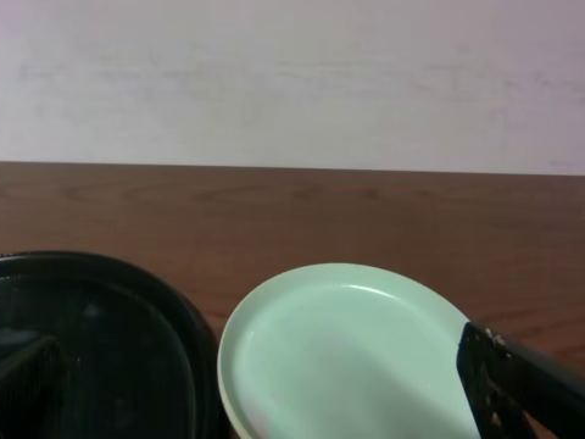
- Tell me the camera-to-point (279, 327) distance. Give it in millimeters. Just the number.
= 321
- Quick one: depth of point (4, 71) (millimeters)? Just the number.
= 538
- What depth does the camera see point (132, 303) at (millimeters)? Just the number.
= 334
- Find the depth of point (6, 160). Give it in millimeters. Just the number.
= 613
